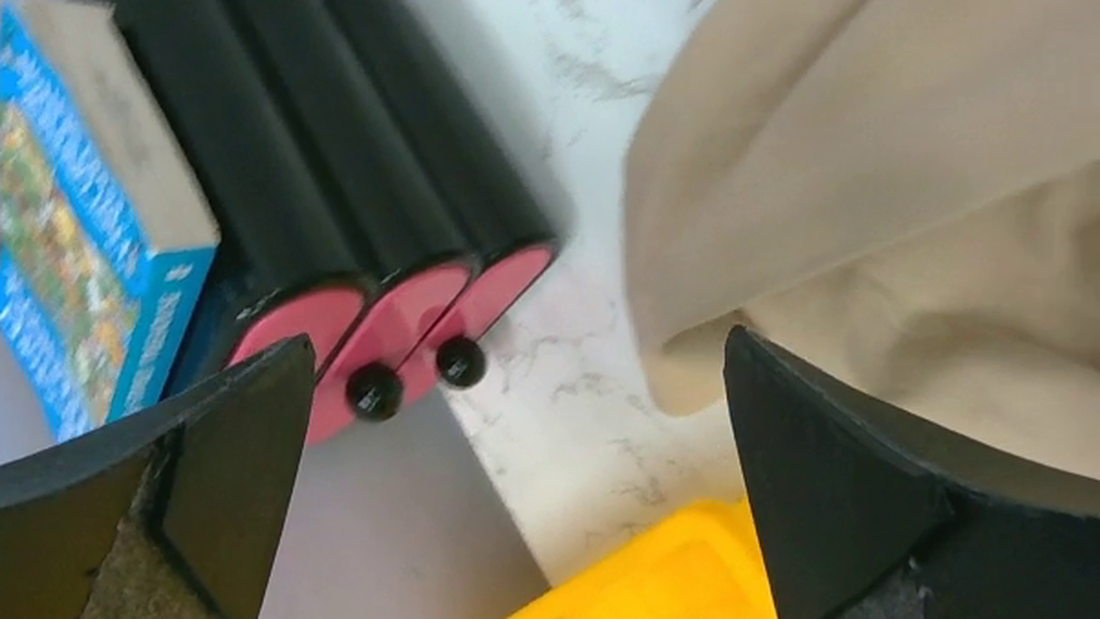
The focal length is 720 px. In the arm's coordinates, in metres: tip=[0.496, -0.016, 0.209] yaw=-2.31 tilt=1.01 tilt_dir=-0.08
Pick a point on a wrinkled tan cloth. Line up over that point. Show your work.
Wrinkled tan cloth: at (890, 268)
Going straight down, the gripper lands at: (739, 286)
Error right in the image ≈ 0.020 m
Error up in the image ≈ -0.001 m
Image right, in the arm's axes = (cos(yaw), sin(yaw)) = (cos(-2.31), sin(-2.31)) = (-0.674, -0.739)
Image up, in the arm's axes = (-sin(yaw), cos(yaw)) = (0.739, -0.674)
Move = error right × image right + error up × image up = 0.020 × (-0.674, -0.739) + (-0.001) × (0.739, -0.674) = (-0.014, -0.014) m
Goal = tip + move = (0.496, -0.016) + (-0.014, -0.014) = (0.482, -0.030) m
Distance to move = √((-0.014)² + (-0.014)²) = 0.01980 m
Lined up before the move (within 0.02 m)? 0.01980 < 0.02, so yes
